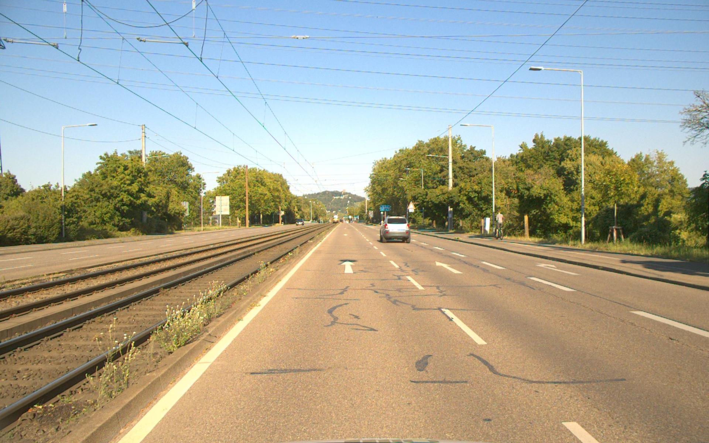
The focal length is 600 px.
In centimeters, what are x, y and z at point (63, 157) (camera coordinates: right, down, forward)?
(-2266, -442, 4547)

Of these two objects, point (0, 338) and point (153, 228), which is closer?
point (0, 338)

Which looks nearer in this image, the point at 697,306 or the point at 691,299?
the point at 697,306

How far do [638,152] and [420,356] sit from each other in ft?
257

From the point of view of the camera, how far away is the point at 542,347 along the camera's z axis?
7.10 metres

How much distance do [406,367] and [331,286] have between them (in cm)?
727

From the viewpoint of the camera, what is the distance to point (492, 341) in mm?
7457

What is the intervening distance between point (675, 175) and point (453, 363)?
3104 inches

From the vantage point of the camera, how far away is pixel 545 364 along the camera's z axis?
6.31 m

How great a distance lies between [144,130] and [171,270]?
50632mm

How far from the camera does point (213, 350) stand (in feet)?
22.5

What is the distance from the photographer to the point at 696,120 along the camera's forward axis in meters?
18.9

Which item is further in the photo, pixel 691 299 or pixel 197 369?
pixel 691 299

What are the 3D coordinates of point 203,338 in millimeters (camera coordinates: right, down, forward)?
(-1805, 1323, 6869)

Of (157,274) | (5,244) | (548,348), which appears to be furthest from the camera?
(5,244)

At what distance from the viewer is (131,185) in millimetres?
56844

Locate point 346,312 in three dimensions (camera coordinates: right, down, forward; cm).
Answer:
(-23, 146, 967)

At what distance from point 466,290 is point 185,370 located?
782 cm

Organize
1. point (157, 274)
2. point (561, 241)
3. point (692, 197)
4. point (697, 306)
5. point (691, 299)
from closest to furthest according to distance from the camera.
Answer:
point (697, 306)
point (691, 299)
point (157, 274)
point (692, 197)
point (561, 241)

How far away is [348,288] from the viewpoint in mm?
13061

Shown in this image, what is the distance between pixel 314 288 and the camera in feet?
42.2

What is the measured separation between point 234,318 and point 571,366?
4.73 meters

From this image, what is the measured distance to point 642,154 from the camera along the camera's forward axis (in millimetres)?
76110
